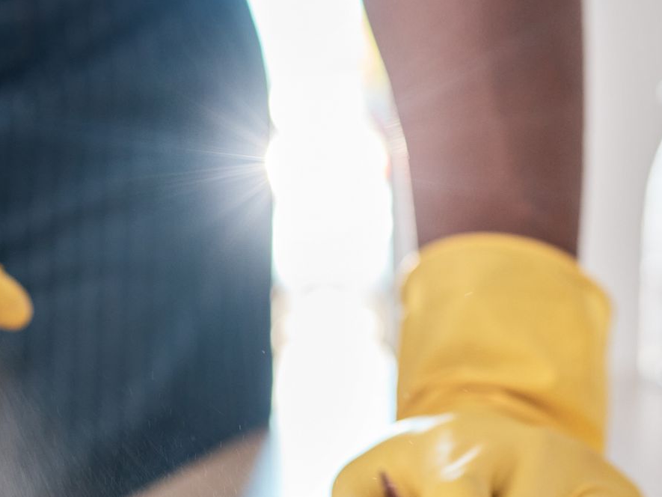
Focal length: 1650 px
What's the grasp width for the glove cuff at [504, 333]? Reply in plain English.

Width-wise, the glove cuff at [504, 333] comes in at 10.3 cm.

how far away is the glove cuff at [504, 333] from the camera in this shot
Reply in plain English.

The glove cuff at [504, 333] appears at a camera distance of 74.7 cm.

